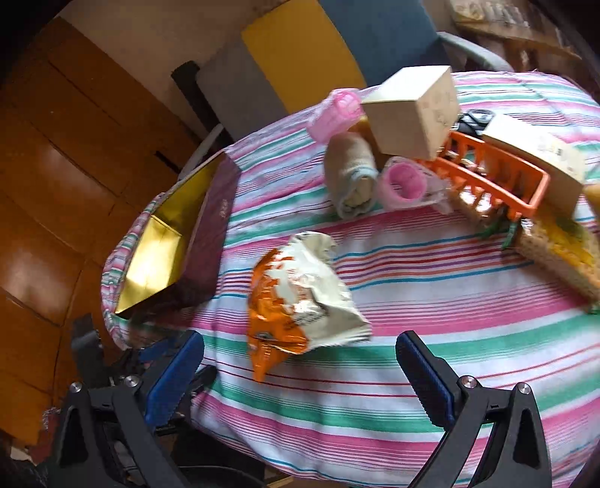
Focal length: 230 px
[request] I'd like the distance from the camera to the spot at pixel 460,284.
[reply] About 5.0 inches from the camera.
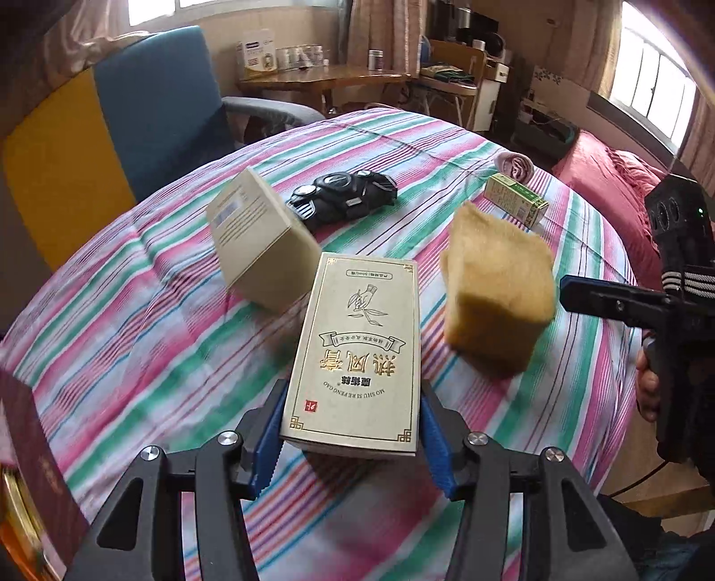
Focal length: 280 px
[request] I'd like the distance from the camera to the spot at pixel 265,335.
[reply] About 6.7 inches from the camera.
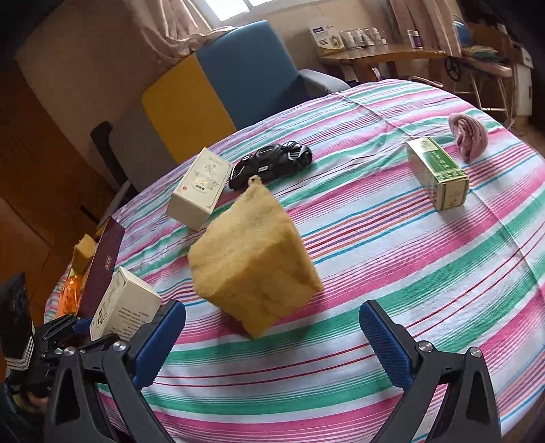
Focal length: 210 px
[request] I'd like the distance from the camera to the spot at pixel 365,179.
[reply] About 7.2 inches from the camera.
